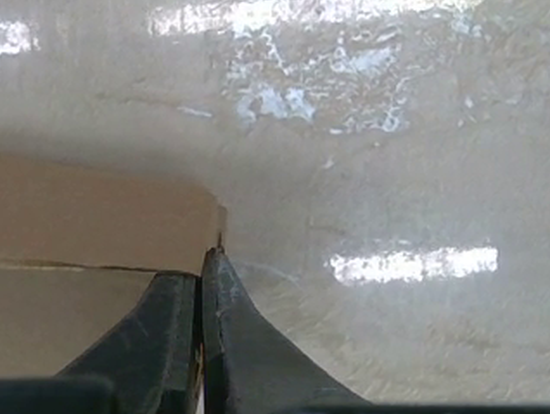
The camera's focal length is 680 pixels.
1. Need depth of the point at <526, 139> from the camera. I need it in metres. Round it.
0.27
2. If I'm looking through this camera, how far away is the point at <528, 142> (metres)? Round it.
0.27
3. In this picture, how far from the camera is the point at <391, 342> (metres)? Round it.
0.28
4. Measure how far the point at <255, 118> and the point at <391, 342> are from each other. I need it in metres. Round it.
0.10
